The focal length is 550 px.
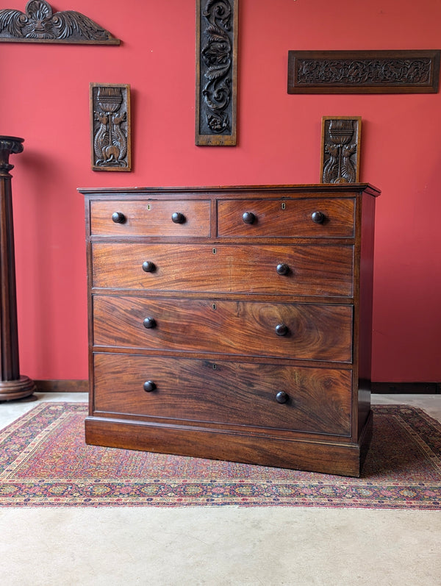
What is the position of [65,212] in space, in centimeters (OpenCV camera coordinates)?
(-98, -51, 347)

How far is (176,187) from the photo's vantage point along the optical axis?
241cm

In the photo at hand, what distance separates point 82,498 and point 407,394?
221 cm

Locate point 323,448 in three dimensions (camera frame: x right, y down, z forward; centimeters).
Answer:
(43, 65, 232)

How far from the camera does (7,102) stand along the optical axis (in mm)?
3418

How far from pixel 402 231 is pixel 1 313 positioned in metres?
2.50

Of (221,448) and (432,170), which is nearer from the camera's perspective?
(221,448)

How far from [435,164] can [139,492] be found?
2.56m

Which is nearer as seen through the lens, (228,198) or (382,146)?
(228,198)

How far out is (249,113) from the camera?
3375 millimetres

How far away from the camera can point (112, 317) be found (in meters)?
2.59

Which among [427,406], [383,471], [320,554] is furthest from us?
[427,406]

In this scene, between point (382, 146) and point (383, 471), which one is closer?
point (383, 471)

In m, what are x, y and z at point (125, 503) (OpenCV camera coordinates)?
(-0.35, 0.78, 2.05)

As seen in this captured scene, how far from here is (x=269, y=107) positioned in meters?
3.37

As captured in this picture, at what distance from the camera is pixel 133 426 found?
2580 millimetres

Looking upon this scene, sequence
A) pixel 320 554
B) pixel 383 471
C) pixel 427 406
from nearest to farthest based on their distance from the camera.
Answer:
1. pixel 320 554
2. pixel 383 471
3. pixel 427 406

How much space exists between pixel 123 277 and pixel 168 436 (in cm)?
76

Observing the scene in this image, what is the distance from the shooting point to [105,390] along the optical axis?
2629mm

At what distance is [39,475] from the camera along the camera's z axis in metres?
2.29

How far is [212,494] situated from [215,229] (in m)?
1.09

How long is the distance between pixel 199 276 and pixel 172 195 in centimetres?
38

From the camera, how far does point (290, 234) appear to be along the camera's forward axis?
232cm
